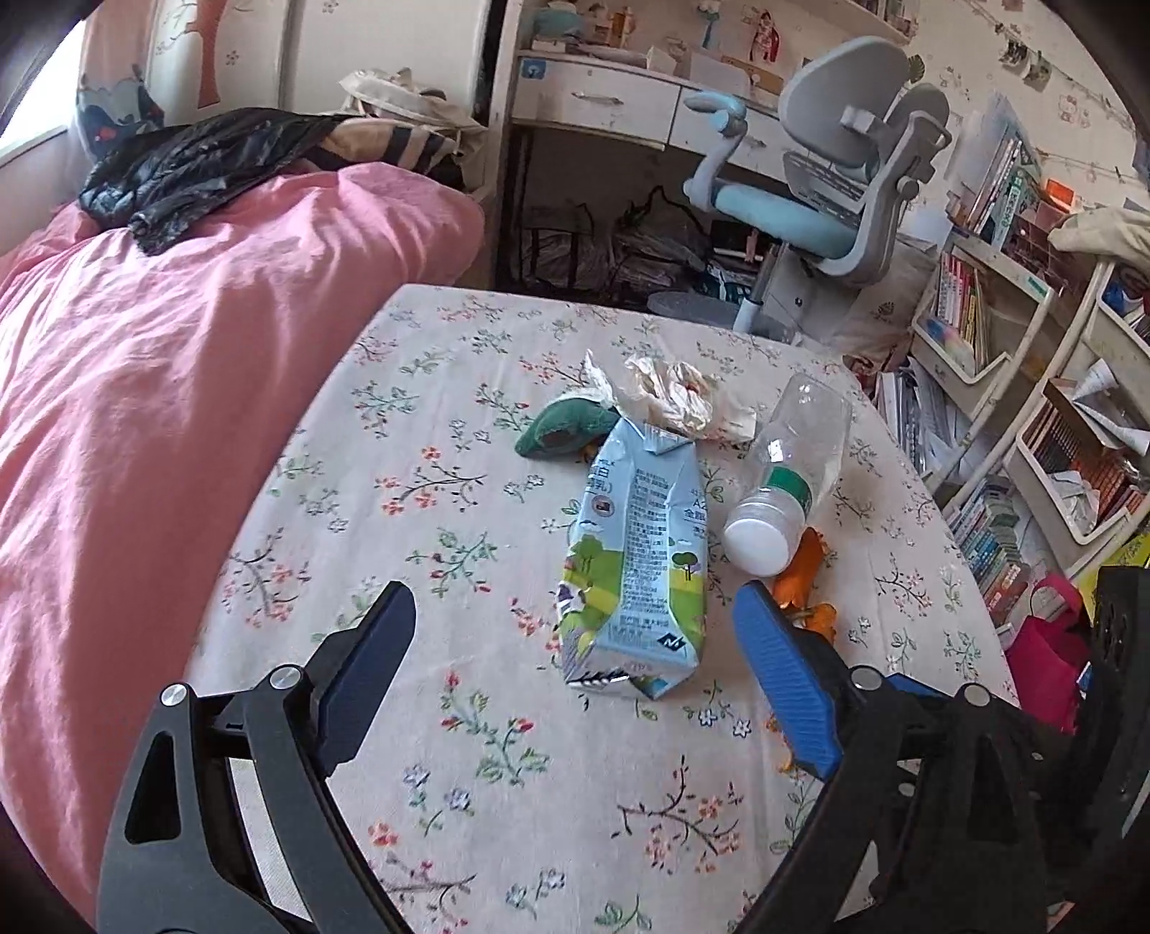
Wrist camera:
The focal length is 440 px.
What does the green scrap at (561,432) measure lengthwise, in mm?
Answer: 56 mm
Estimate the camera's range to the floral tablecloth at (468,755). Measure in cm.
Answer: 14.0 cm
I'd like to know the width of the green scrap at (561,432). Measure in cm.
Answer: 3.0 cm
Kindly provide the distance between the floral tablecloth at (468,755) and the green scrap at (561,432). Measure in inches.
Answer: 6.4 in
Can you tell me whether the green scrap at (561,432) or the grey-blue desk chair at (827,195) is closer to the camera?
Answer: the green scrap
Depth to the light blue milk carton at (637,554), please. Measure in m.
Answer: 0.184 m
